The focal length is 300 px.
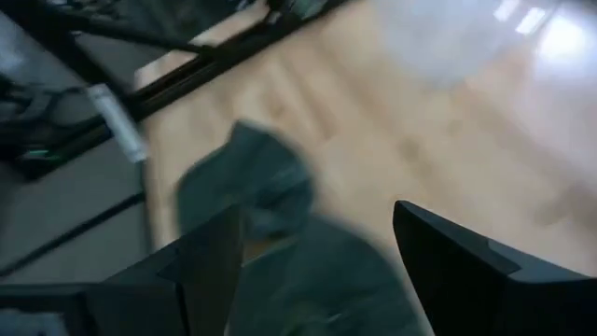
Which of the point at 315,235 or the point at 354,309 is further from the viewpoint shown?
the point at 315,235

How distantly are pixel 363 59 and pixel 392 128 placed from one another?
0.157m

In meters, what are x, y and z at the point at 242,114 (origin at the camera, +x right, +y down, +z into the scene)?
(-0.097, -0.096, 0.541)

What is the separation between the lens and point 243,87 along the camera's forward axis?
576 mm

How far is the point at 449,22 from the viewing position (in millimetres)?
496

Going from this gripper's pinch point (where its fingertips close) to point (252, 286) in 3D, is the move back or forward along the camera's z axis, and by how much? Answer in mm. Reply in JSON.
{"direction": "forward", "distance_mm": 225}

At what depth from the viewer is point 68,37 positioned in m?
0.477

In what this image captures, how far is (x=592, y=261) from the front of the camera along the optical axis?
29.2cm

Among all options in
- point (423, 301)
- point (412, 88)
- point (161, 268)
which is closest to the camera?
point (161, 268)

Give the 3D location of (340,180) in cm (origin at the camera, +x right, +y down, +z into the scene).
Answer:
(6.0, 1.7, 41.5)

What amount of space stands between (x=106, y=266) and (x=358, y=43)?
556 mm

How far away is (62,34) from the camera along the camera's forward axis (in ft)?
1.541

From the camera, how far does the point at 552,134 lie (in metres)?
0.360

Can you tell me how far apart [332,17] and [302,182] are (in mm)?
382

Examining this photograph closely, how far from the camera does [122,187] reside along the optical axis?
0.542 m

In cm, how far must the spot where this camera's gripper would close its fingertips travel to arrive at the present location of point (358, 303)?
22.4

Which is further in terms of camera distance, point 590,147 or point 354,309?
point 590,147

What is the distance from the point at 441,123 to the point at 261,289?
1.035ft

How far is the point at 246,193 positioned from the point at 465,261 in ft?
1.212

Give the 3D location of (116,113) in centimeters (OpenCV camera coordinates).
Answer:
(-33.2, -10.1, 55.5)

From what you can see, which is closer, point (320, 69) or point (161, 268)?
point (161, 268)

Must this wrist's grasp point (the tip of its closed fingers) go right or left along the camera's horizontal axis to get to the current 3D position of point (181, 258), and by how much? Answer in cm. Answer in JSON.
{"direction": "left", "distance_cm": 3.5}

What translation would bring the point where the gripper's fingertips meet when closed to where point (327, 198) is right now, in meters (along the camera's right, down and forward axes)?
(0.031, 0.021, 0.299)

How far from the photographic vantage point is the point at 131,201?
1.698ft

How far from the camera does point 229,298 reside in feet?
0.280

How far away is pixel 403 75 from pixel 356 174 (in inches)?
7.30

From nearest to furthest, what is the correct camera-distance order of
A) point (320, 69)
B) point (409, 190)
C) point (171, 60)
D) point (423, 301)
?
point (423, 301), point (409, 190), point (320, 69), point (171, 60)
